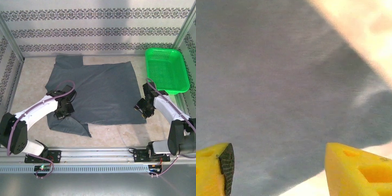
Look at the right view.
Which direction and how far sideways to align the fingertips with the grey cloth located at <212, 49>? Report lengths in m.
0.041 m left
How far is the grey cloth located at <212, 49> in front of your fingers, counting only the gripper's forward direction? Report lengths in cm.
about 5.8 cm
